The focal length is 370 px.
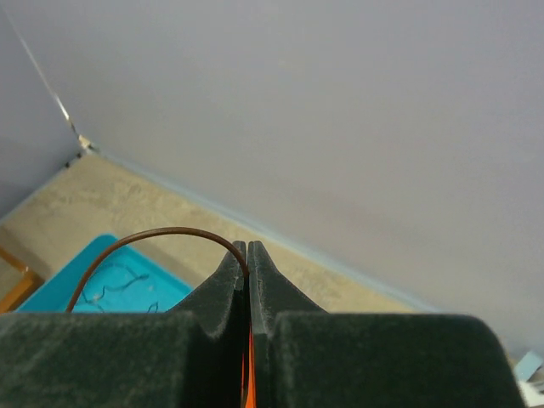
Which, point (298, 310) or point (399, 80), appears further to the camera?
point (399, 80)

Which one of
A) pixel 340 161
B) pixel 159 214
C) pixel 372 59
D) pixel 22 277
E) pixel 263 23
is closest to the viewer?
pixel 372 59

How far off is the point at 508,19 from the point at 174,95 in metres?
0.34

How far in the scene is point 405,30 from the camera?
258 mm

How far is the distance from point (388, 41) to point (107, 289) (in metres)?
0.46

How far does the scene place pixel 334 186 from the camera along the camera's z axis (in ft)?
1.35

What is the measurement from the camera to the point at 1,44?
0.54m

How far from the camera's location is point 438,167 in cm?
32.3

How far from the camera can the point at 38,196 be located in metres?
0.63

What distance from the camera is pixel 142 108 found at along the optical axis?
0.51 meters

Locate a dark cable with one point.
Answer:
(173, 229)

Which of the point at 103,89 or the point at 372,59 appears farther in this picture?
the point at 103,89

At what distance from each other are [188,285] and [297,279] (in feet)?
0.49

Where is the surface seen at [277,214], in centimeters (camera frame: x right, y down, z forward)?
(0.7, 1.5, 51.7)

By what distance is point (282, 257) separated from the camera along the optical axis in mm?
539

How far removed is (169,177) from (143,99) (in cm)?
16.0

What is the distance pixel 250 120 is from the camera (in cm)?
40.6

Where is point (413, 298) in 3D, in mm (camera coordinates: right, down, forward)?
(182, 123, 486)
